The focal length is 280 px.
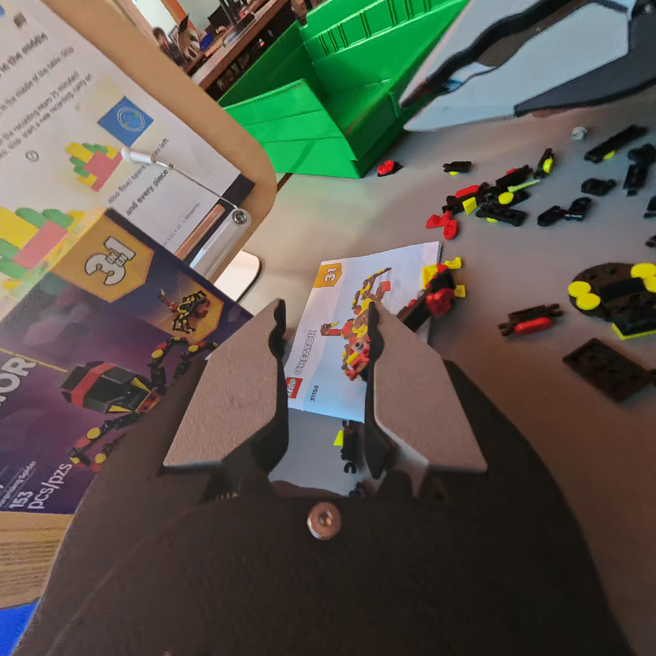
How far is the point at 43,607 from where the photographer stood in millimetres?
43

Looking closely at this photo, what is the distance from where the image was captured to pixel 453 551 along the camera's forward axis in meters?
0.046

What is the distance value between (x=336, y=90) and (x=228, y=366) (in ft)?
1.842

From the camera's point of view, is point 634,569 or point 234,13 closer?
point 634,569

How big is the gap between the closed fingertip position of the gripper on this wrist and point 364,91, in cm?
43.4

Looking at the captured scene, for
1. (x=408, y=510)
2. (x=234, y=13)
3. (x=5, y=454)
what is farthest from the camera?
(x=234, y=13)

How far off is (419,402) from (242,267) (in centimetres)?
29.1

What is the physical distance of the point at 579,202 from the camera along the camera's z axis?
0.160 metres

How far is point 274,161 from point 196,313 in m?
0.326

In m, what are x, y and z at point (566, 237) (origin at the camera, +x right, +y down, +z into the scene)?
(0.137, -0.052, 0.158)

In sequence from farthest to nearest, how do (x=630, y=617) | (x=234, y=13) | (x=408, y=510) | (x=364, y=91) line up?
(x=234, y=13) > (x=364, y=91) > (x=630, y=617) > (x=408, y=510)

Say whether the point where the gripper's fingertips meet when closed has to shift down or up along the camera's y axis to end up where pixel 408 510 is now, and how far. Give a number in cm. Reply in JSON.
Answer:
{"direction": "down", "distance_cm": 4.9}

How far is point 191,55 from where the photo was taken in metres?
4.261

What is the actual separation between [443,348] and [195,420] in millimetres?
136

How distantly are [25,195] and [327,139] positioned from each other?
0.241 m

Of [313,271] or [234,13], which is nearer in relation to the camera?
[313,271]

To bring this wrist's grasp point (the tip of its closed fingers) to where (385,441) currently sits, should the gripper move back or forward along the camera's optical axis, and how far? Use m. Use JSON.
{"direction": "back", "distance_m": 0.083}

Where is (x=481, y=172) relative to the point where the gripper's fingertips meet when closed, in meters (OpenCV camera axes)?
(0.121, -0.107, 0.064)

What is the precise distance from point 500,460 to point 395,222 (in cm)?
21.1

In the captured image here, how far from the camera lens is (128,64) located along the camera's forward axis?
0.692 feet

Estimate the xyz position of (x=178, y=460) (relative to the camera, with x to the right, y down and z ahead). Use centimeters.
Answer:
(-3.4, 3.0, 6.3)

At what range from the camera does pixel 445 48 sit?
152 millimetres

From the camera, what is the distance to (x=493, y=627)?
0.039 m

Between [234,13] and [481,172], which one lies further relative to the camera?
[234,13]

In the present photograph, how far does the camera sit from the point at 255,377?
0.086 m

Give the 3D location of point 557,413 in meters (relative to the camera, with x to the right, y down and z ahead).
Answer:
(0.101, 0.038, 0.121)

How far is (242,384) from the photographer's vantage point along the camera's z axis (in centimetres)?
8.3
